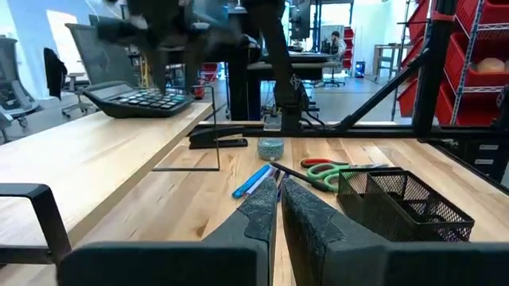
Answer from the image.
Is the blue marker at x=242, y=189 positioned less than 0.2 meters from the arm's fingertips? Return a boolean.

False

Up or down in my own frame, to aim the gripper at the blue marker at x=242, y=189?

Down

